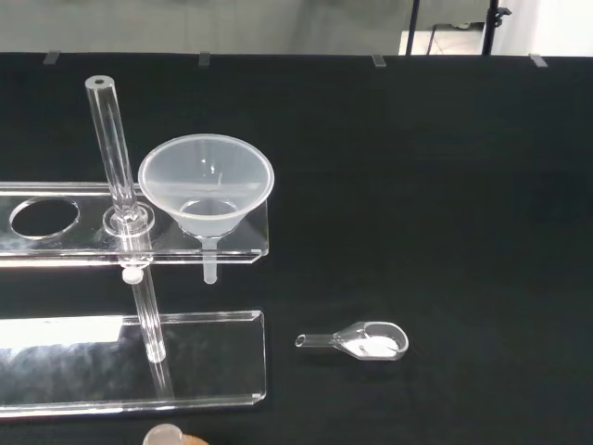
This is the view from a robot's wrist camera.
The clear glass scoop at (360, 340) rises 2 centimeters from the tabletop.
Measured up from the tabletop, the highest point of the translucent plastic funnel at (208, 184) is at 22 centimeters.
